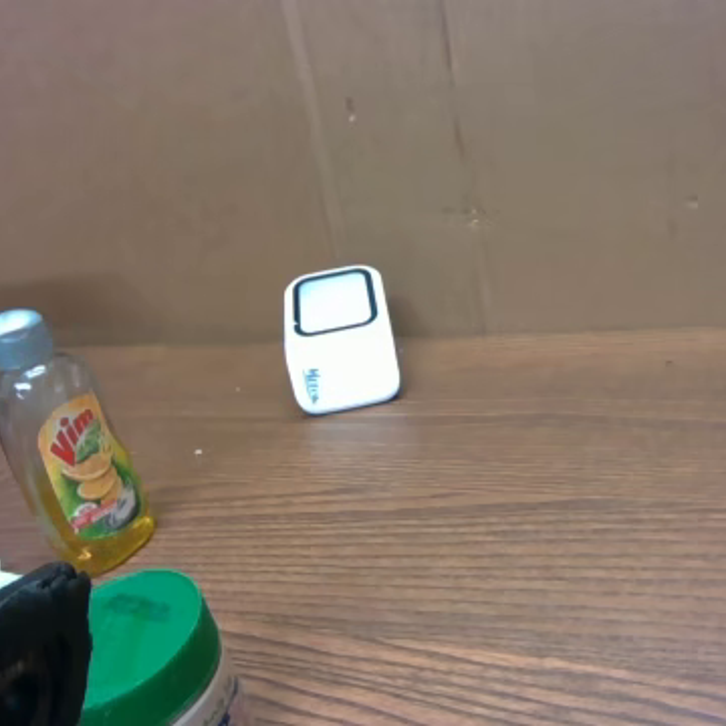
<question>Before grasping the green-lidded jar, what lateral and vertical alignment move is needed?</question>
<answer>9.4 cm to the left, 12.5 cm down</answer>
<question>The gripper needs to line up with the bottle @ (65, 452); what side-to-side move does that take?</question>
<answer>21.6 cm to the left</answer>
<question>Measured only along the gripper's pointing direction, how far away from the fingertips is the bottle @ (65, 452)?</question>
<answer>approximately 24.8 cm</answer>
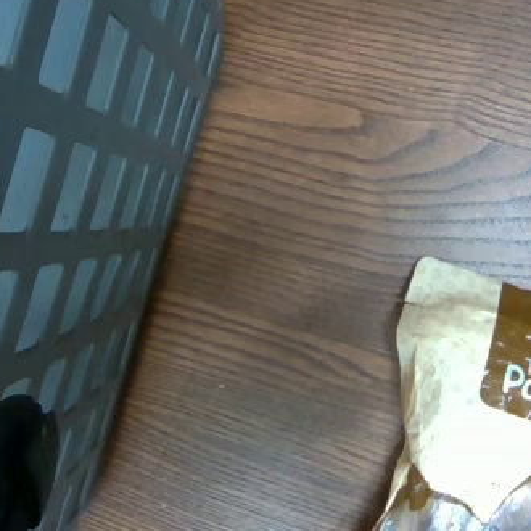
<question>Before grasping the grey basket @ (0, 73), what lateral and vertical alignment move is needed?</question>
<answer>6.4 cm to the left, 5.6 cm up</answer>
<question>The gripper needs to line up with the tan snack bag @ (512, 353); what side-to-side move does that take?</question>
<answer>9.9 cm to the right</answer>
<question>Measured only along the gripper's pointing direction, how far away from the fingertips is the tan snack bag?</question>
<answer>approximately 12.3 cm</answer>
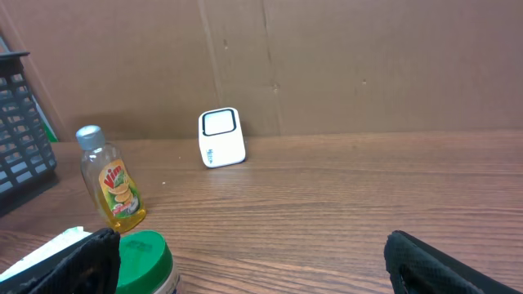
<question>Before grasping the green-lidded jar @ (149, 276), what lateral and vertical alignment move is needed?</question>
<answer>9.4 cm to the left, 12.5 cm down</answer>
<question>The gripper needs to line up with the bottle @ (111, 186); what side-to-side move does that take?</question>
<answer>21.5 cm to the left</answer>
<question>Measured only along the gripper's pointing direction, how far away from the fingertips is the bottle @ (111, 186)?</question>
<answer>approximately 24.8 cm</answer>
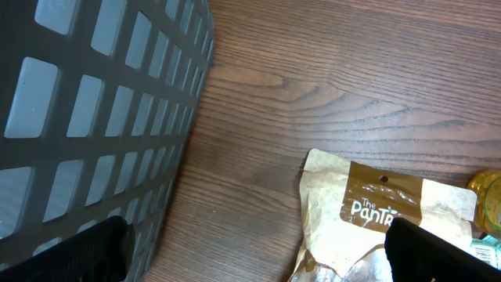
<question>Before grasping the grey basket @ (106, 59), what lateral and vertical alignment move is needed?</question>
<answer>6.3 cm to the left, 5.6 cm up</answer>
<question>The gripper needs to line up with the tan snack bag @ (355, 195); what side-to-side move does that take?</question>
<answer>9.9 cm to the right</answer>
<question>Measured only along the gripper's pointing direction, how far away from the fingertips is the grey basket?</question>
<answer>approximately 4.6 cm</answer>
